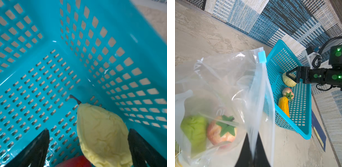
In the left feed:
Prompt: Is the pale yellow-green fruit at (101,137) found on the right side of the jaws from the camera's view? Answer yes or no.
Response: Yes

